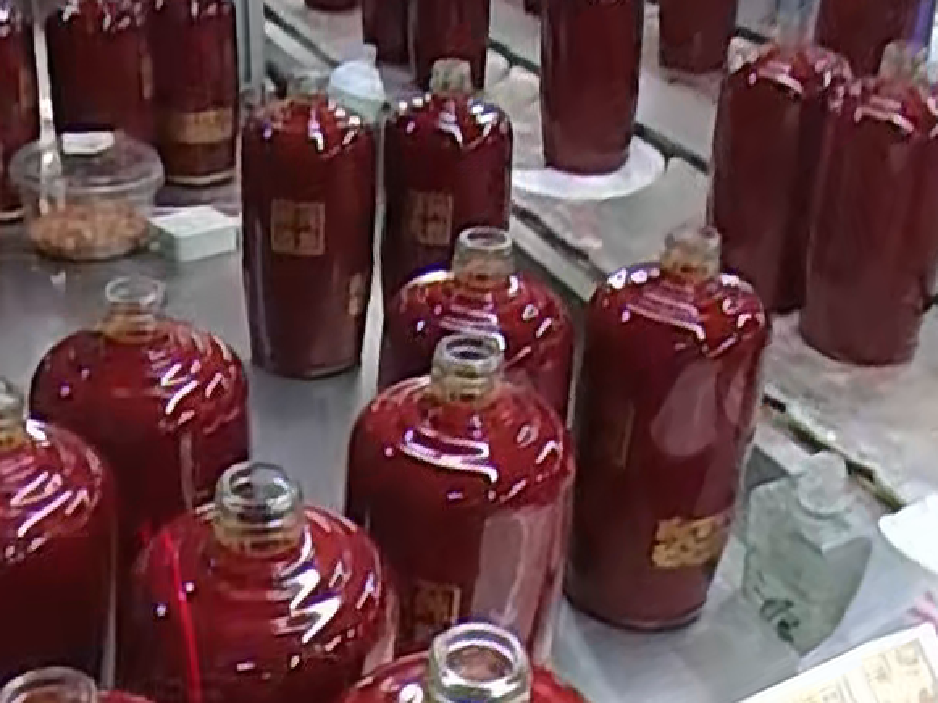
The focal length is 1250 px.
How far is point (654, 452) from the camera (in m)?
0.55
